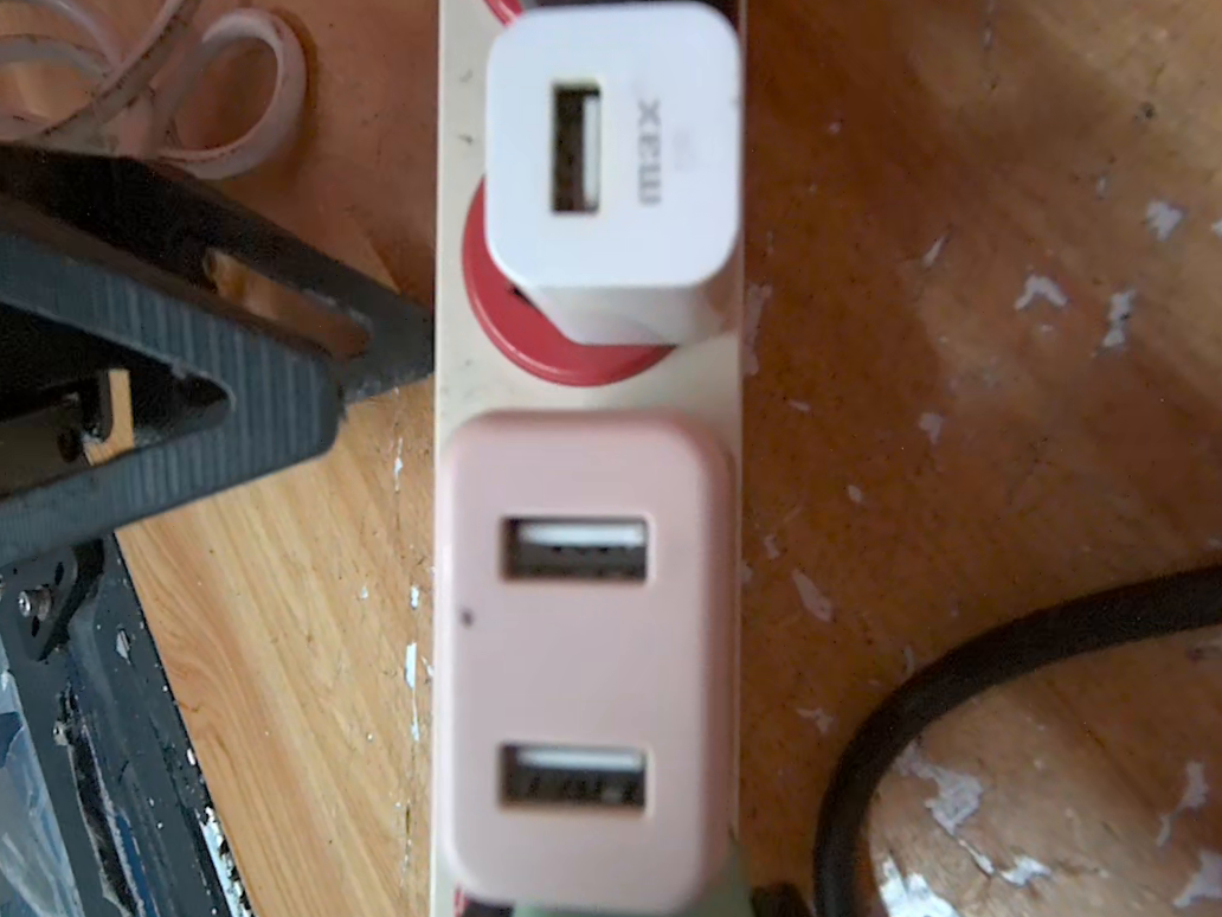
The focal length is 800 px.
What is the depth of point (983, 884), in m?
0.122
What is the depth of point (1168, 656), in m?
0.107
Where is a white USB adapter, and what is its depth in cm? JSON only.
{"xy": [613, 87], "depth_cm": 6.8}
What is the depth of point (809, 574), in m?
0.137
